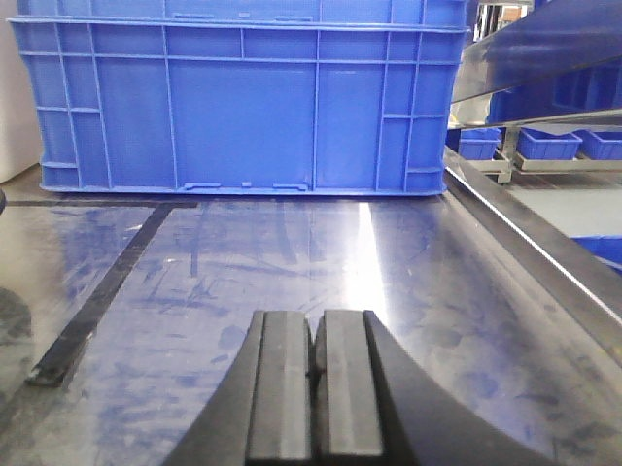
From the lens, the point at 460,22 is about 44.3 centimeters away.
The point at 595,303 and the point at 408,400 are 26.1 centimeters apart.
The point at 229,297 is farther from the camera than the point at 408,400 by 23.9 centimeters.
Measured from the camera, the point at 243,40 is 43.9 centimeters away.
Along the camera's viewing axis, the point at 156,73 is 44.7 centimeters out.
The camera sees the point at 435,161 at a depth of 49.0 centimeters.
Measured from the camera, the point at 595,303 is 28.8 centimeters away.
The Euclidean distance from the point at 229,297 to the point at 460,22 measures 32.5 centimeters.
